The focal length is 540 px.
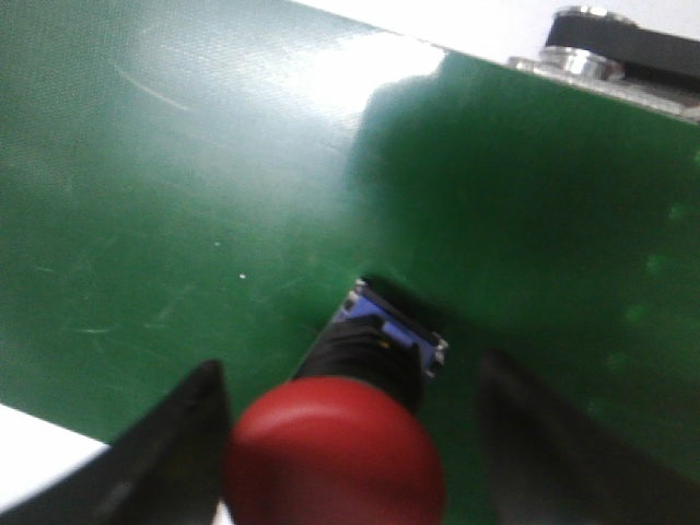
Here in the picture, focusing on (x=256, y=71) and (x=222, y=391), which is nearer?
(x=222, y=391)

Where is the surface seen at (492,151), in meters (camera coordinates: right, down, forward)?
(0.041, -0.028, 0.151)

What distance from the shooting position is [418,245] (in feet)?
0.517

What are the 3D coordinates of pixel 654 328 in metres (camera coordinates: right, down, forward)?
(0.087, 0.022, 0.154)

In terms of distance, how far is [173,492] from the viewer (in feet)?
0.223

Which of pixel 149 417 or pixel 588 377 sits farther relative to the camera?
pixel 588 377

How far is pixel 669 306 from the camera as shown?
15.3 cm

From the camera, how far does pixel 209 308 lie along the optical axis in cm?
16.9

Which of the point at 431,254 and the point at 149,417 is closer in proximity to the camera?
the point at 149,417

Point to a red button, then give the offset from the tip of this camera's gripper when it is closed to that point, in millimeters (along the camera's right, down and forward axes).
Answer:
(334, 448), offset (-5, 0, -29)

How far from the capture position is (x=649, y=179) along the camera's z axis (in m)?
0.148

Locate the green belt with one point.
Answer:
[165, 197]

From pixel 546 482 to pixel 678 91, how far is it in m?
0.142

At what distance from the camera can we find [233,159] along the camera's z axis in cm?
16.0

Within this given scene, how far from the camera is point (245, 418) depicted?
0.096m

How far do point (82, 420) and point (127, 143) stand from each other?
0.306 feet

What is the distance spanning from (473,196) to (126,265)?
10.8 centimetres

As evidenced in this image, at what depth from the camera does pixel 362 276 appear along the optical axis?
161 mm

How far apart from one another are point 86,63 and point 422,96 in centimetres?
9.9
